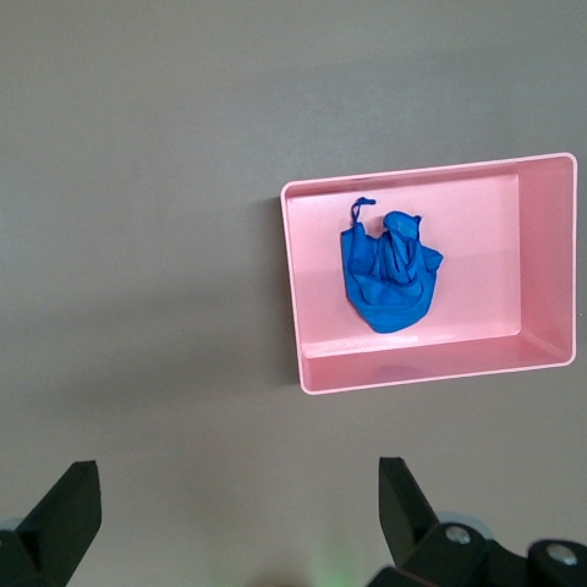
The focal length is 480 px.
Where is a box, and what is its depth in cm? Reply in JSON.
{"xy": [497, 217], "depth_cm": 60.6}
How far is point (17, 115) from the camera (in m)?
0.579
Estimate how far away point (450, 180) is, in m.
0.595
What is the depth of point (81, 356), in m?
0.633
